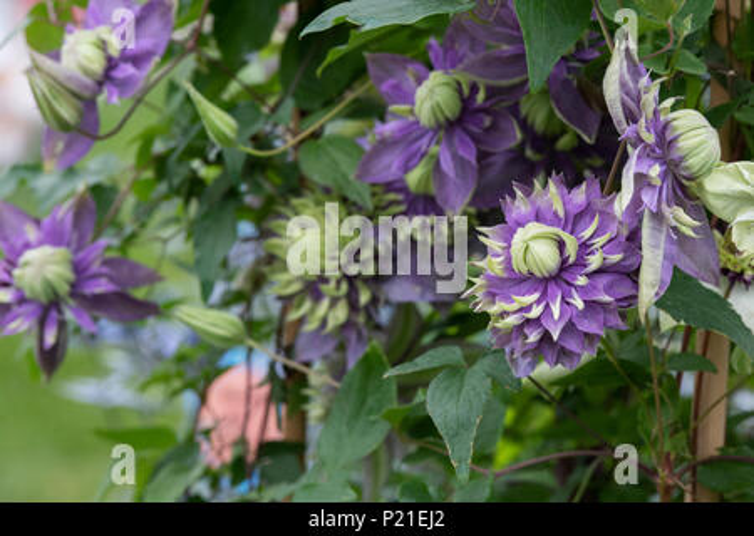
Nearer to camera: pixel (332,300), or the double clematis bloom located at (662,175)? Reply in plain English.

Should be the double clematis bloom located at (662,175).

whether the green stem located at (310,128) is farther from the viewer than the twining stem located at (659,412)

Yes

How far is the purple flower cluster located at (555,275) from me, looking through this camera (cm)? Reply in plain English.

About 58.4 cm.

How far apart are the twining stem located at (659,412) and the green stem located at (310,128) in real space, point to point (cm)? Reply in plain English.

They're about 24.2 cm apart.

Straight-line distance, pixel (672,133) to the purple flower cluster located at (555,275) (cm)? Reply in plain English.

Approximately 7.6 cm.

